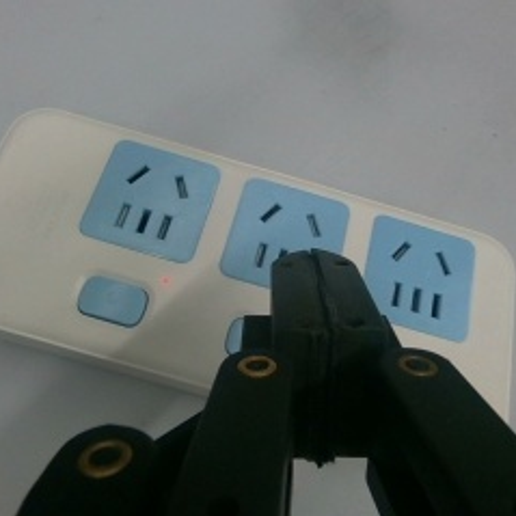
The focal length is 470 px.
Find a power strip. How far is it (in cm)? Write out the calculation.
Position in the image: (124, 232)
Opposite edges: (204, 392), (267, 172)
Span in the image = sqrt((267 - 204)^2 + (392 - 172)^2) = 229 px
Real span: about 6.9 cm
Depth = focal length * real span / span in the image = 470 * 6.9 / 229 = 14.2 cm
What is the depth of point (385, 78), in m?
0.209
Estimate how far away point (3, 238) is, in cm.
13.1
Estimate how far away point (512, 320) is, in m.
0.143
